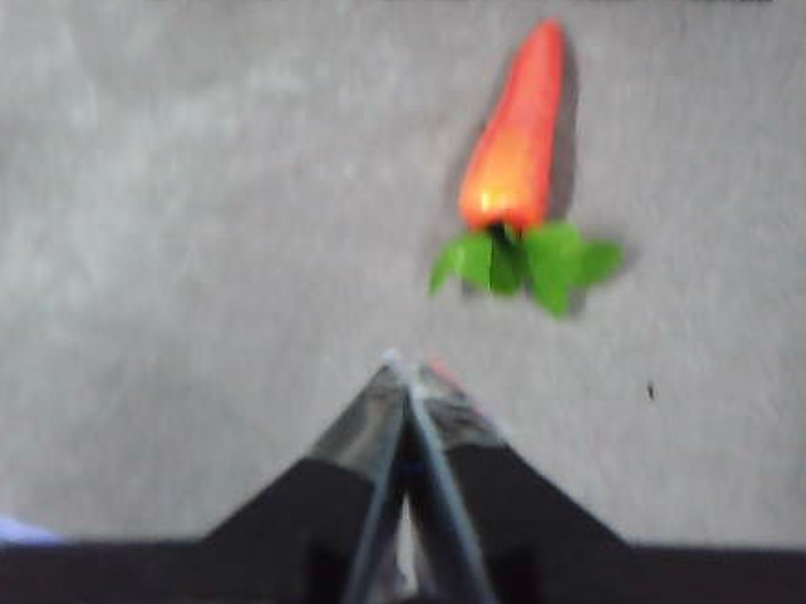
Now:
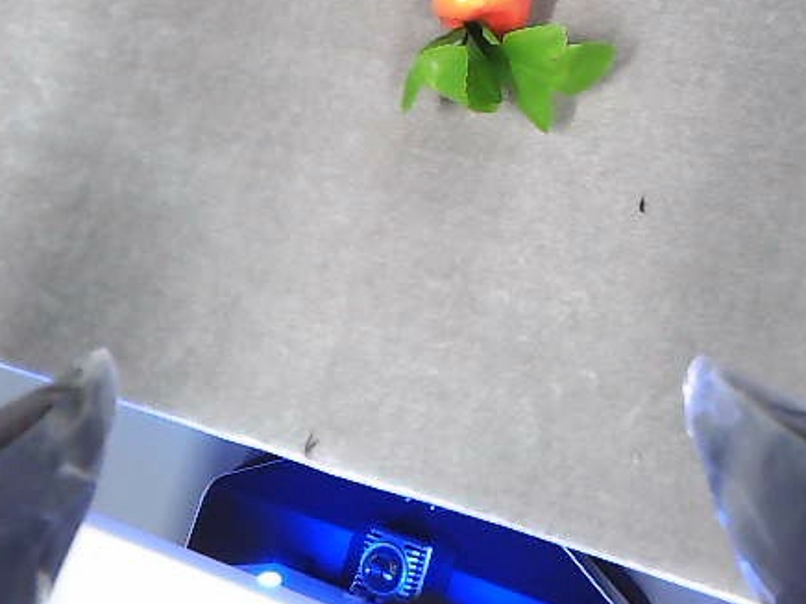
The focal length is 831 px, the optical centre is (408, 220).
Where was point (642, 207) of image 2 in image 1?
[651, 393]
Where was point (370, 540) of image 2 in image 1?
out of view
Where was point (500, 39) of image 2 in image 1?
[519, 237]
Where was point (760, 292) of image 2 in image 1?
[769, 478]
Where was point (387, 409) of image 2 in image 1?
hidden
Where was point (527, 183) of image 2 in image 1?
[542, 368]
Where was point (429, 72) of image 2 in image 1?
[456, 259]
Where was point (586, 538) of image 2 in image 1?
out of view
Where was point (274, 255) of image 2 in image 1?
[296, 431]
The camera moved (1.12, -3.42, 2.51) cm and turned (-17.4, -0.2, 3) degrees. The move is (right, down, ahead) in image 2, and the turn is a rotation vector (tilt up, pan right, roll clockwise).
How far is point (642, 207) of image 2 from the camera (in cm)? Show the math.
Same point in image 1: (651, 393)
Lens distortion: small
Corrected for the turn = (651, 393) rotated by (17.4, 0.2, -3) degrees = (653, 125)
Shift in y = 125 - 207 = -82 px
Pixels from centre = 125 - 220 = -95 px
Depth = (focal length * move down - pixels from centre * move ahead) / shift = (831 * (-3.42) - (-95) * 2.51) / (-82) = (-2842.02 - (-238.45)) / (-82) = -2603.57 / (-82) = 31.8 cm
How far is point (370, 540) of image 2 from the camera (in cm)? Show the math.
Same point in image 1: out of view, so can't triangulate
Depth ≈ 87.9 cm
